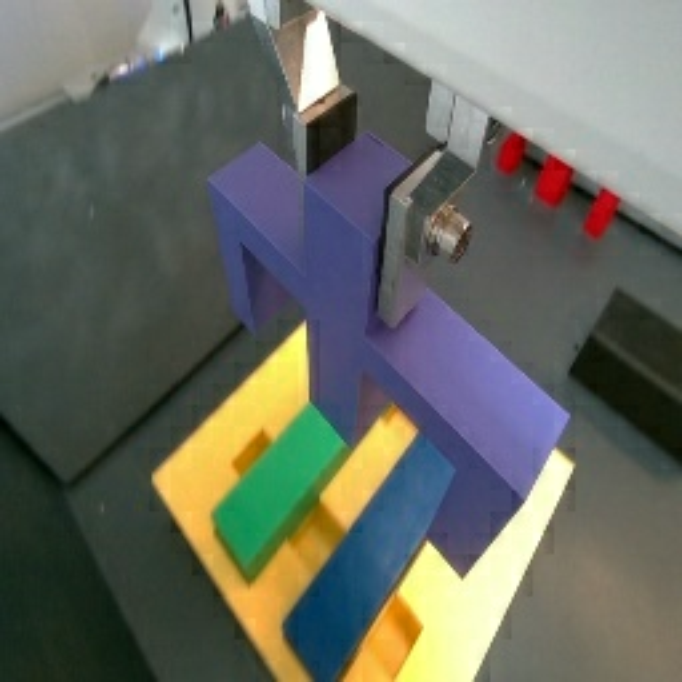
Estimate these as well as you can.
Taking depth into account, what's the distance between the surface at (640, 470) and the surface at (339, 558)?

Approximately 30.3 cm.

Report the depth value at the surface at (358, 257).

The camera is 13.1 cm from the surface at (358, 257).

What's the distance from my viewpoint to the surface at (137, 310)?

Depth: 38.5 cm.

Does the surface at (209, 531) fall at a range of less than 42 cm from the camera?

yes

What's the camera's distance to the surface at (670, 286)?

Roughly 49.0 cm.

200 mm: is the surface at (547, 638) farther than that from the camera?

yes

